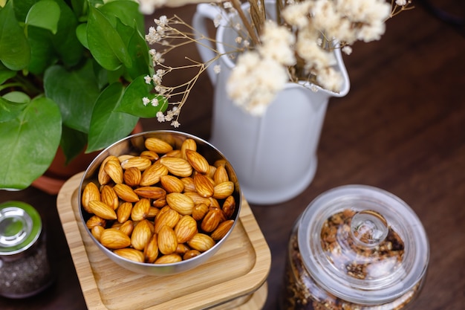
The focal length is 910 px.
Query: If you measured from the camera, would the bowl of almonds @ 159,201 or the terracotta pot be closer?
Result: The bowl of almonds, by the look of it.
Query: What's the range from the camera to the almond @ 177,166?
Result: I'd say 0.615 m.
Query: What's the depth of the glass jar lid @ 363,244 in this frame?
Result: Estimated at 0.617 m.
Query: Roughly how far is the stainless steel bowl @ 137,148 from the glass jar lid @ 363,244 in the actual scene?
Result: About 0.170 m apart.
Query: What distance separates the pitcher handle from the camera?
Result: 0.696 m from the camera.
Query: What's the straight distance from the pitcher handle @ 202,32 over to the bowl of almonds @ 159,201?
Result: Just about 0.156 m.
